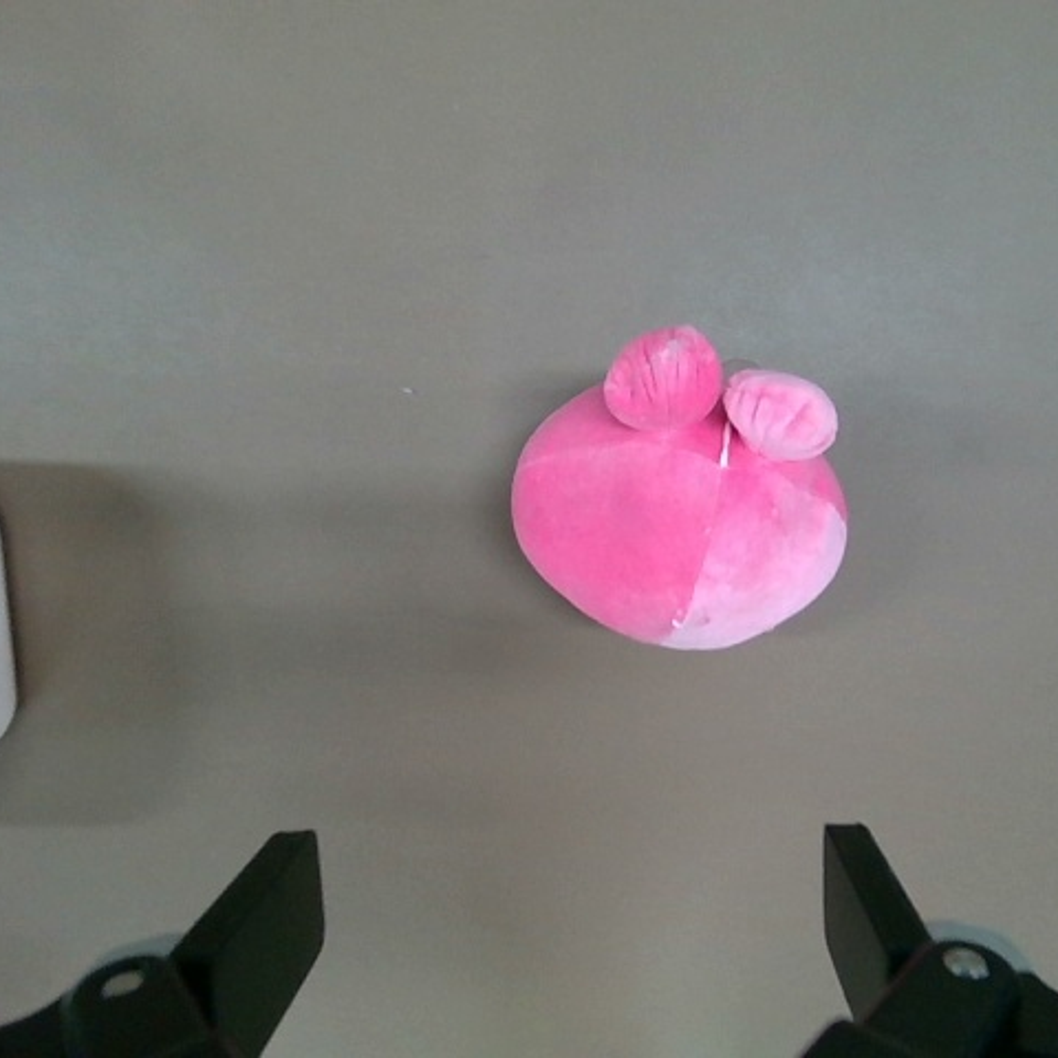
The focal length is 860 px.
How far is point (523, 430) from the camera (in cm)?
55.5
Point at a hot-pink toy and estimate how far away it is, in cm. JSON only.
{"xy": [679, 508], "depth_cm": 41.8}
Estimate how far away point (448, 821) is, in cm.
60.1
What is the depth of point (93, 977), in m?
0.105
